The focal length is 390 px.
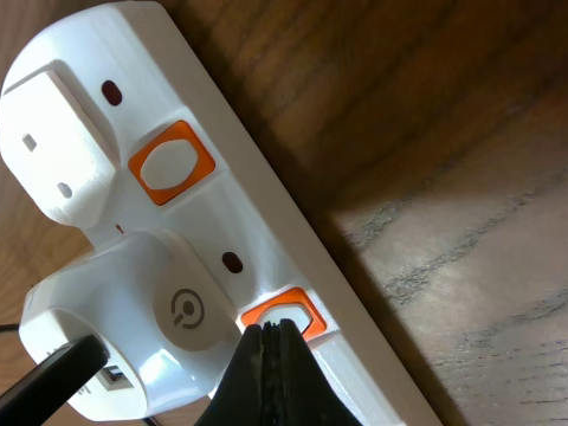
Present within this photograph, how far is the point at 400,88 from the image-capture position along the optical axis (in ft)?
0.30

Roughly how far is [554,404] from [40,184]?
167 millimetres

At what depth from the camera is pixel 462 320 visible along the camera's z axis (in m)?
0.11

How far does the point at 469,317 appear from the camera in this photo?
111 millimetres

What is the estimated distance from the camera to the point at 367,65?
0.301 ft

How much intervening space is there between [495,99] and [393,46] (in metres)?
0.03

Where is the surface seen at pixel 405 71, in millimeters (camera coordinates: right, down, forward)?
(27, -32, 89)

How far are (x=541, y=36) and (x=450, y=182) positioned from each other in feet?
0.11

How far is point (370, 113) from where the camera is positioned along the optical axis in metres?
0.10

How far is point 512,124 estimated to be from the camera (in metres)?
0.09

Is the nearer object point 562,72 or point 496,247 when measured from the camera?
point 562,72

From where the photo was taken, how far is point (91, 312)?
0.09 metres

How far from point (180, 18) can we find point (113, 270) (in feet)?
0.23

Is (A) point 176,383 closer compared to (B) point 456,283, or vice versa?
(A) point 176,383

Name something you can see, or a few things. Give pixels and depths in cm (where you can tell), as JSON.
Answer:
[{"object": "orange switch", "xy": [284, 314]}, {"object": "white charger adapter", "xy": [148, 326], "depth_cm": 8.2}]

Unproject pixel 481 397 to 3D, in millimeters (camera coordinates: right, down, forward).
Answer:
(60, 56, 121)

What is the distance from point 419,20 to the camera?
8.3 centimetres

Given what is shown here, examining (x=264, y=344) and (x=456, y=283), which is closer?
(x=264, y=344)
